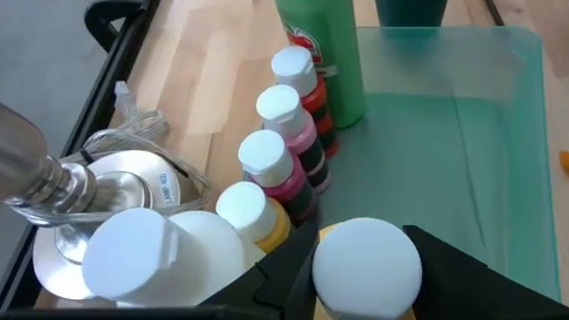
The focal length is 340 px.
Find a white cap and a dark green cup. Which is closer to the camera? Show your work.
White cap: pixel (293, 70), depth ≈ 21.2 cm
Dark green cup: pixel (412, 7), depth ≈ 27.9 cm
Depths: 21.2 < 27.9
Answer: white cap
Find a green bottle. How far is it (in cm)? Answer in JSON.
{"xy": [317, 14], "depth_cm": 20.2}
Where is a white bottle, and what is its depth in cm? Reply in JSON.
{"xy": [162, 261], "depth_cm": 9.4}
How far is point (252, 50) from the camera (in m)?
0.380
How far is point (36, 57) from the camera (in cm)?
195.3
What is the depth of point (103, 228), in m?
0.099
